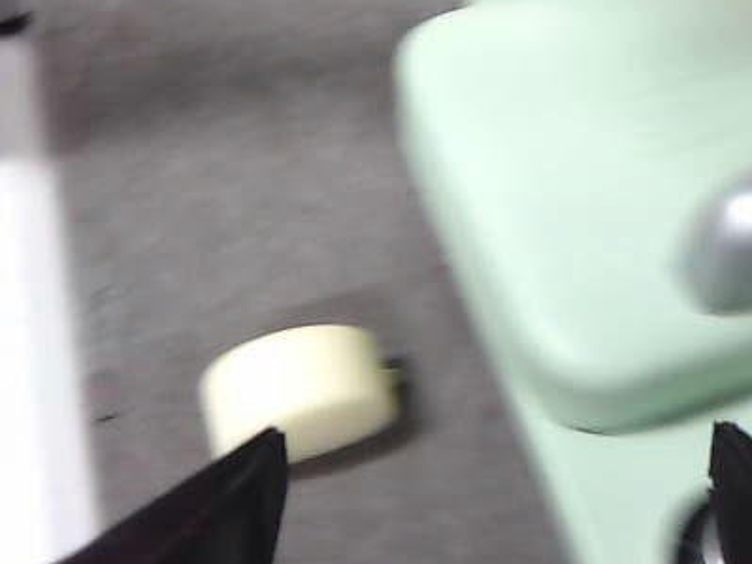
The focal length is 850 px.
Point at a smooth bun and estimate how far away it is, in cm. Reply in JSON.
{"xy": [296, 391], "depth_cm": 28.6}
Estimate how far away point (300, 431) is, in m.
0.29
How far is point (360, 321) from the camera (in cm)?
34.3
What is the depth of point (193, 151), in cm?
39.2
